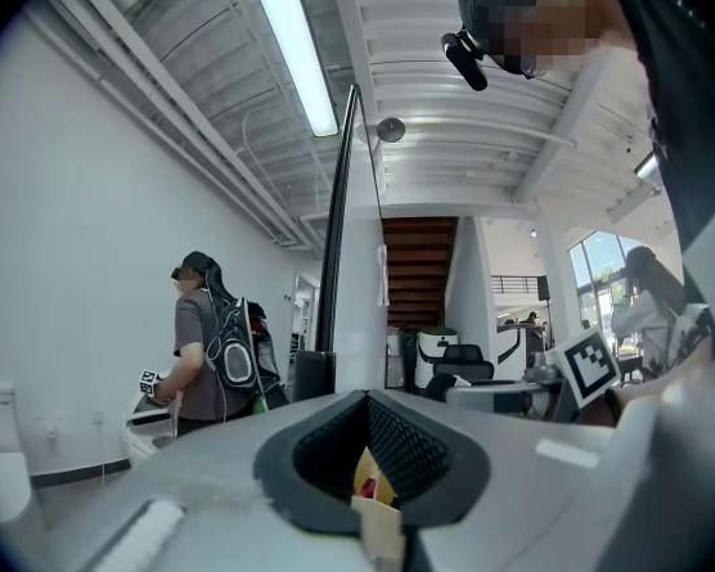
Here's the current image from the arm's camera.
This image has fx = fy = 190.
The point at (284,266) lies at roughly 3.08 m from the camera.
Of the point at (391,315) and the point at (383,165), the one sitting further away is the point at (391,315).
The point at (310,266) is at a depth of 3.69 m.
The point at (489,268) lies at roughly 1.92 m from the camera.
